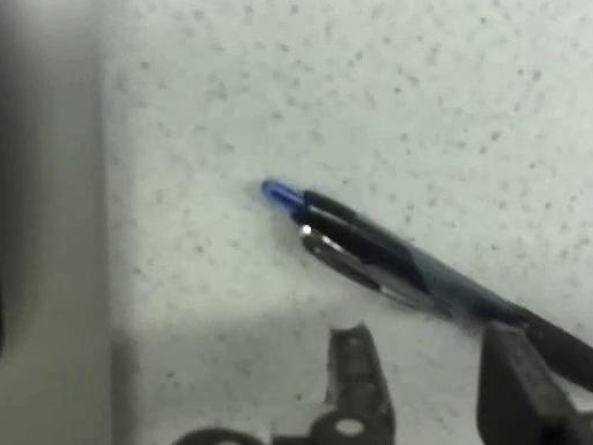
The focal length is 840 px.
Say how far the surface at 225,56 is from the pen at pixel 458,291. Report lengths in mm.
Roughly 88 mm.

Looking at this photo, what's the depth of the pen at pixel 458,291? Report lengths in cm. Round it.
Its depth is about 22 cm.

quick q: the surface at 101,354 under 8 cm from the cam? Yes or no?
no

